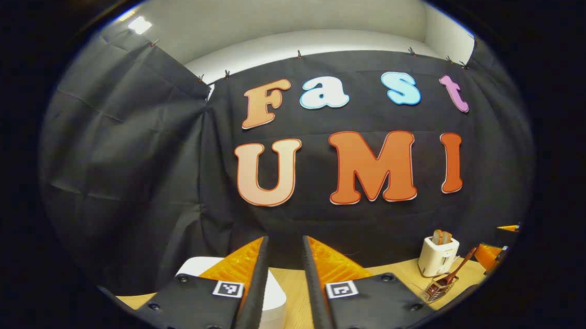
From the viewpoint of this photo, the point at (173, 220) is 0.652 m away.
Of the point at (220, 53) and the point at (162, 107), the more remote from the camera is the point at (220, 53).
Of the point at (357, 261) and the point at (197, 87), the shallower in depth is the point at (357, 261).
